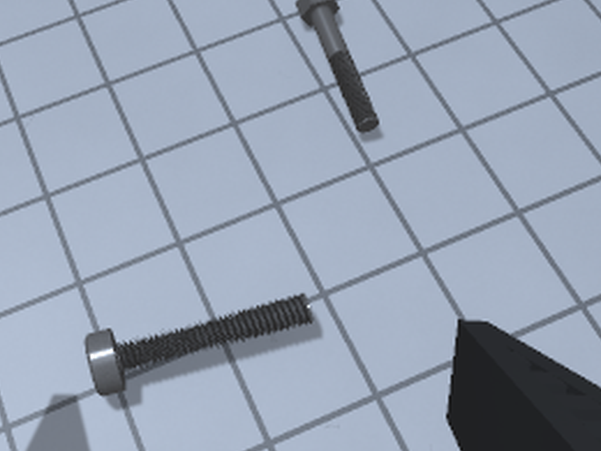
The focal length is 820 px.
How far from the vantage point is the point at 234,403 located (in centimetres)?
14.8

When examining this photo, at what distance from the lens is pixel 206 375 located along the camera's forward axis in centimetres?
15.0

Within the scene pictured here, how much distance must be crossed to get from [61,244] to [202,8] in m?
0.065

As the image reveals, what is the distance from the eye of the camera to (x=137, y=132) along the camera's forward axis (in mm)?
172

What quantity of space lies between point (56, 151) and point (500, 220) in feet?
0.300

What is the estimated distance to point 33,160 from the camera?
0.550ft

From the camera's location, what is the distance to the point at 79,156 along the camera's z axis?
169 millimetres

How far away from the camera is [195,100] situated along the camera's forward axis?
176 millimetres

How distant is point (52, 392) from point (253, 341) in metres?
0.038

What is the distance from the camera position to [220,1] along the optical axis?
0.618 ft

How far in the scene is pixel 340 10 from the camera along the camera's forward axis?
0.188 meters

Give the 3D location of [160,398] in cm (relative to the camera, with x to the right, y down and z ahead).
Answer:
(-2.5, 3.1, 14.8)

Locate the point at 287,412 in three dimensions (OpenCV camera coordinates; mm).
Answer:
(-3, 33, 148)
